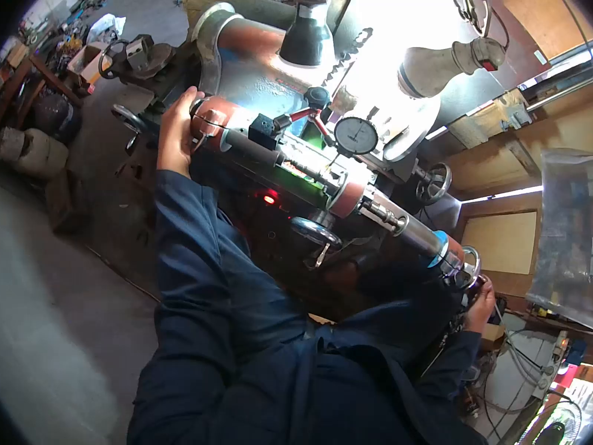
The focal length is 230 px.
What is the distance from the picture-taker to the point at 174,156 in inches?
11.57

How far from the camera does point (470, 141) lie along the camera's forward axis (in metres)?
0.582

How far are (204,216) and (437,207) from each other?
144.0 cm

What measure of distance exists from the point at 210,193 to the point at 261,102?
0.261 meters

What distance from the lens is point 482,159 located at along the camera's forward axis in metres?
0.809

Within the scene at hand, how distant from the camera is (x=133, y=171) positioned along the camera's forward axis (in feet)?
2.813

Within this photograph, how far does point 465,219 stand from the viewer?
119.3cm

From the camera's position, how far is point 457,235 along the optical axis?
1217mm

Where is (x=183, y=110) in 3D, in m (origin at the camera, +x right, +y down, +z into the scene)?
(-0.173, -0.171, 0.287)

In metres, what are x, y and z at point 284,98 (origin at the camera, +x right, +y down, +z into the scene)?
(-0.028, -0.269, 0.444)

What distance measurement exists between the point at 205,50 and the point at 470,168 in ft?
4.175

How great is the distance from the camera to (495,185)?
0.889 m

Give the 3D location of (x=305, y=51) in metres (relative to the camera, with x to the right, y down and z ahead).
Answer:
(0.011, -0.240, 0.254)

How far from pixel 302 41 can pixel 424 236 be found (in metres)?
0.377

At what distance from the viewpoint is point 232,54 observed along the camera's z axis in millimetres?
354

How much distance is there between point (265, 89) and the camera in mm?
436
